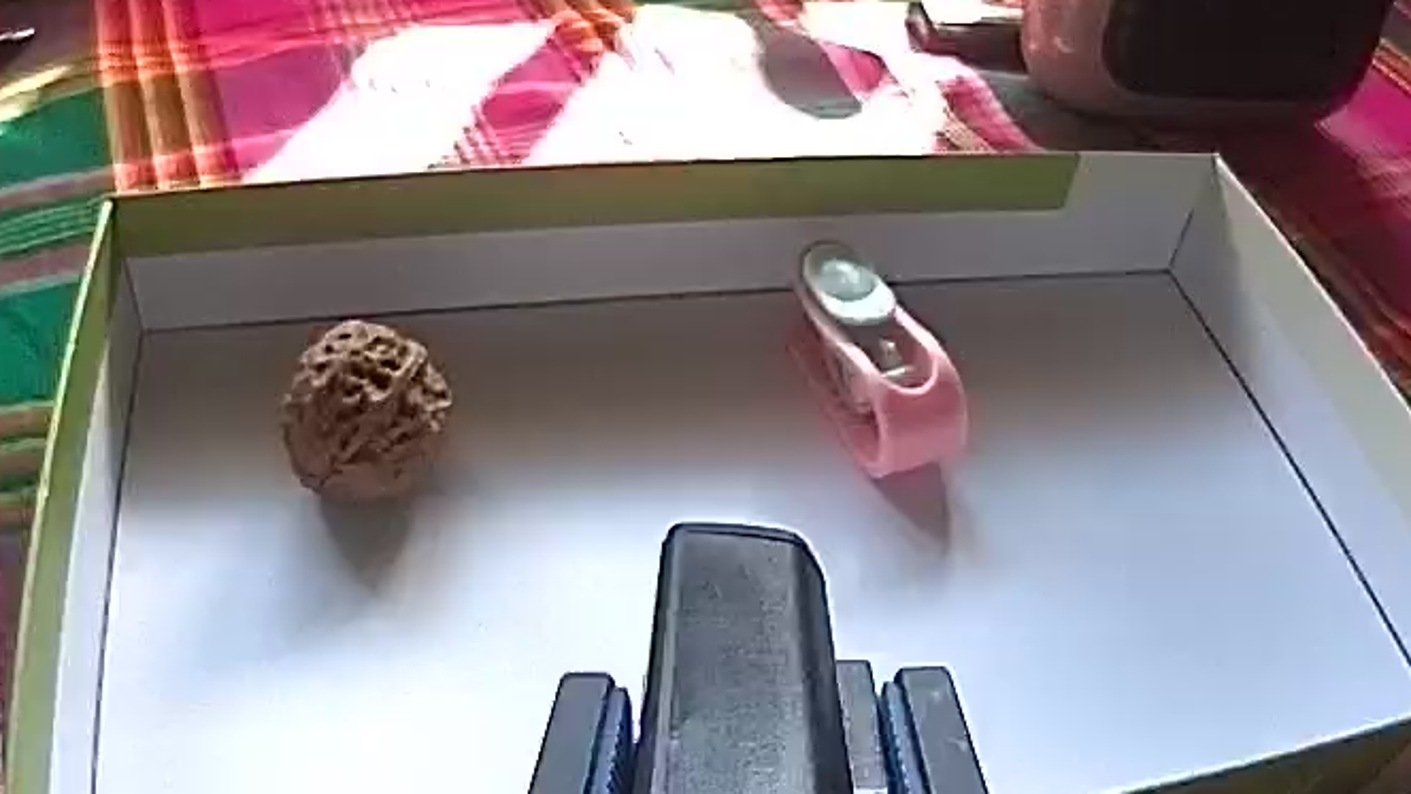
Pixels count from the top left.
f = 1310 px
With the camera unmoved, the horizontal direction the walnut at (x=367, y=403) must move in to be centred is right.
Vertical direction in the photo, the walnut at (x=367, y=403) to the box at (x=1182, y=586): down.
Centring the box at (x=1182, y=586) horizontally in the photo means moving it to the left.
